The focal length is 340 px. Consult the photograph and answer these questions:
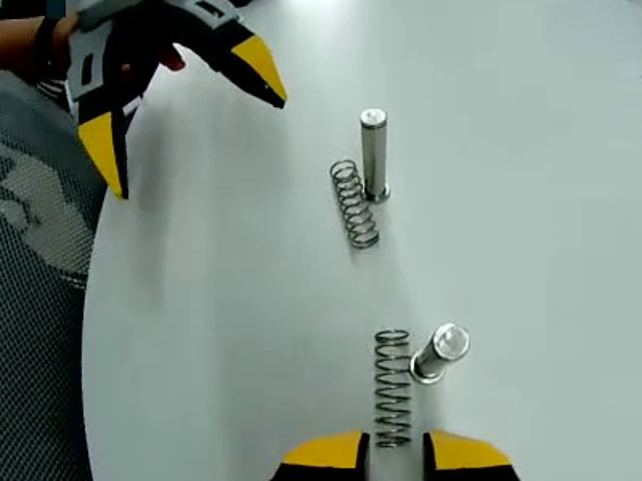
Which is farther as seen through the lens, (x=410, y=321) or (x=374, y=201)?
(x=374, y=201)

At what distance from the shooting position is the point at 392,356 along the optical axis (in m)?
0.144

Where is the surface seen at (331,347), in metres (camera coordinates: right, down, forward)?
(0.004, 0.049, 0.151)

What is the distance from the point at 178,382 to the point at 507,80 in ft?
1.052

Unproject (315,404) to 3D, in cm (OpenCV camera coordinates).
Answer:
(-0.5, 7.3, 13.9)

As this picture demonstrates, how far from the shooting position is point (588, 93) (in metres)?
0.222

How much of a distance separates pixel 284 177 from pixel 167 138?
125mm

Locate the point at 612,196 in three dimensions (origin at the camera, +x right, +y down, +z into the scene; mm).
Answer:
(193, -37, 166)

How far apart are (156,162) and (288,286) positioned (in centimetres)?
15.8

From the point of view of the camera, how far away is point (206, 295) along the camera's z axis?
0.175 m

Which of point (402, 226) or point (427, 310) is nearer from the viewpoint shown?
point (427, 310)

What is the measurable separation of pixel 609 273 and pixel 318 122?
21.2cm

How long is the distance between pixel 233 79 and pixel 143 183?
0.109 meters

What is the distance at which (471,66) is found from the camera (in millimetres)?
248

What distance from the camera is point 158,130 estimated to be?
0.262 m

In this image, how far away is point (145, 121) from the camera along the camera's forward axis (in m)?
0.276

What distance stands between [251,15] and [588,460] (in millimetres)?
533

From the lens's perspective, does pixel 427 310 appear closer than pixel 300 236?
Yes

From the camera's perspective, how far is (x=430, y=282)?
15.8cm

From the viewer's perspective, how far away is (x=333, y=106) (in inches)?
9.26

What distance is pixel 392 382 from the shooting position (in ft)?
0.453
